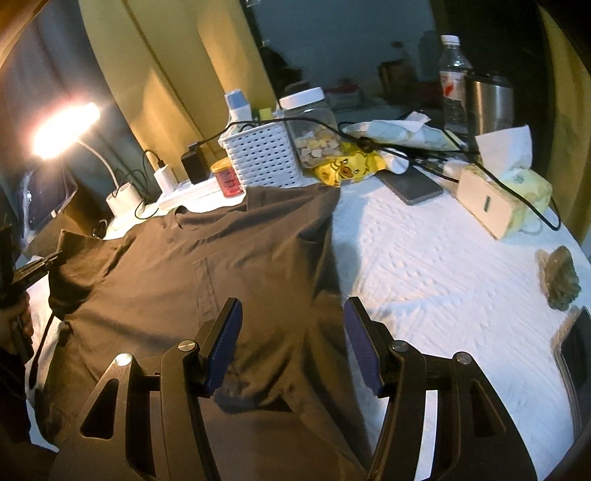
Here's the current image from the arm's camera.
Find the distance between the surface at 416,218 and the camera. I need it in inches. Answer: 9.2 in
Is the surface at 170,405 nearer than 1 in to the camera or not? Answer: nope
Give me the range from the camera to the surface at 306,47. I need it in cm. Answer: 42.1 cm
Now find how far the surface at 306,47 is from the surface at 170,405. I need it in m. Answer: 0.658 m
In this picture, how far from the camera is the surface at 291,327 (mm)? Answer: 171 mm
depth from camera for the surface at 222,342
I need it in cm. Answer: 8.1 cm
